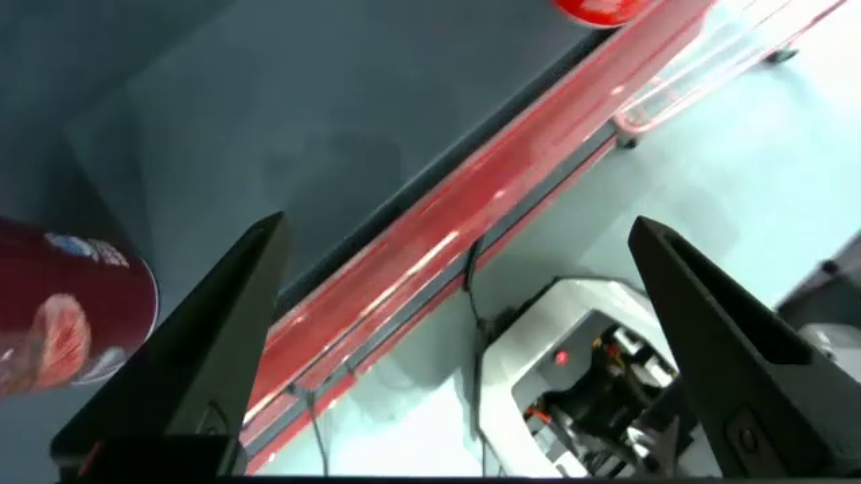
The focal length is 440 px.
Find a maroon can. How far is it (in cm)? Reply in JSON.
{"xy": [78, 295], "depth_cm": 16.2}
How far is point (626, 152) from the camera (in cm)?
125.6
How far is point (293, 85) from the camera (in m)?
0.229
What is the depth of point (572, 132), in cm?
24.7
